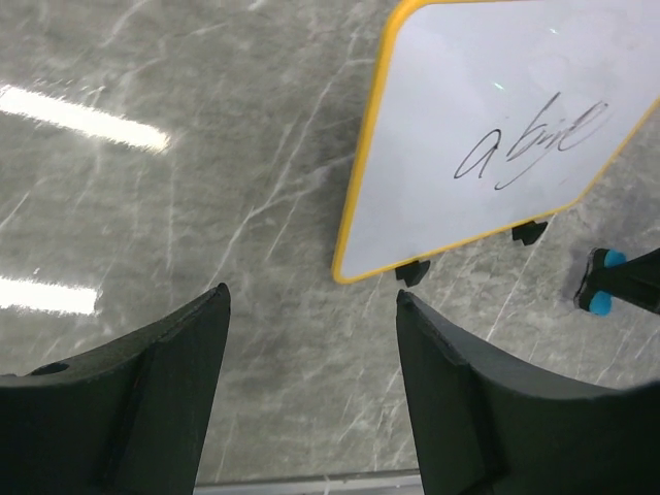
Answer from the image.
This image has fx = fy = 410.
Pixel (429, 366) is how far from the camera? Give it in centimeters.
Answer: 10.4cm
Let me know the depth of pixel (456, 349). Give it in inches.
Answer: 3.7in
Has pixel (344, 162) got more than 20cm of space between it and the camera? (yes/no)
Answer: Yes
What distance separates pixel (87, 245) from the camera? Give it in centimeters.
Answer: 26.7cm
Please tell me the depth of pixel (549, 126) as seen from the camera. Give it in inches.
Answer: 11.5in
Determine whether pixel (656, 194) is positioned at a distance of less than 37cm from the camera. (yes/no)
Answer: No
